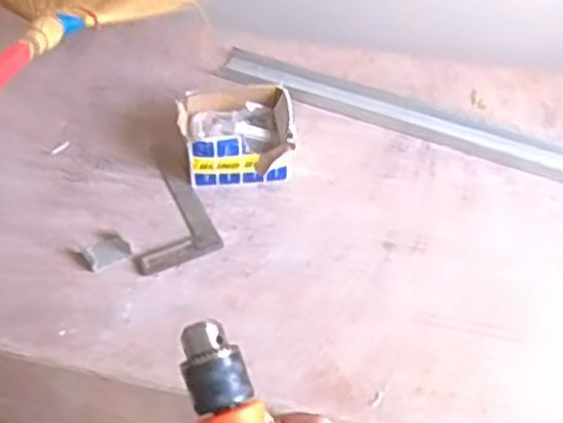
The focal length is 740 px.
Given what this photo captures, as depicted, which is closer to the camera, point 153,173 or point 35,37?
point 35,37

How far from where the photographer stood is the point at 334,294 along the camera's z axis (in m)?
0.856

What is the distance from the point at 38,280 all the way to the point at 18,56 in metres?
0.258

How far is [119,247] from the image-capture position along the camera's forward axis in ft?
2.867

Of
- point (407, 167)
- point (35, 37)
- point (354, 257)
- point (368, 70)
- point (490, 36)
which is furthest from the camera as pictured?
point (490, 36)

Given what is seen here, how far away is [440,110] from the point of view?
1021 mm

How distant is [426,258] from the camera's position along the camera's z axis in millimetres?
888

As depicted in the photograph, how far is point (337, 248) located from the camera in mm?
898

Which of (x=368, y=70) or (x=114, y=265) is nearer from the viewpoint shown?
(x=114, y=265)

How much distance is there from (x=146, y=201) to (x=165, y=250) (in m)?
0.081

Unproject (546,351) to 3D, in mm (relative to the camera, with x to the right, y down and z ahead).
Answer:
(285, 151, 812)

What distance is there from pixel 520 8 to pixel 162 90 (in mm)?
1128

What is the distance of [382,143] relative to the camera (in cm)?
100.8

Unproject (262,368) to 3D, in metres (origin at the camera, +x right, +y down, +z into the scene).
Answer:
(-0.020, 0.169, 0.799)

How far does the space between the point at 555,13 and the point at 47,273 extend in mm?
1449

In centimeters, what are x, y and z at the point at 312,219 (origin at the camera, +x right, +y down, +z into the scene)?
(3.8, 1.1, 92.5)

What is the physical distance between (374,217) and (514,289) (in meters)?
0.185

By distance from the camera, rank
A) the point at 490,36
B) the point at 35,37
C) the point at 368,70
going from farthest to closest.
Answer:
1. the point at 490,36
2. the point at 368,70
3. the point at 35,37

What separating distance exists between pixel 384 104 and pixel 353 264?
26.8 cm

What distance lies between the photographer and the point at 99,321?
82.3 cm

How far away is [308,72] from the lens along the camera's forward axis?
1070 mm

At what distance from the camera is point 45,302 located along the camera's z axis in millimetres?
834

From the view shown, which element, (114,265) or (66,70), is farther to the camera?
(66,70)
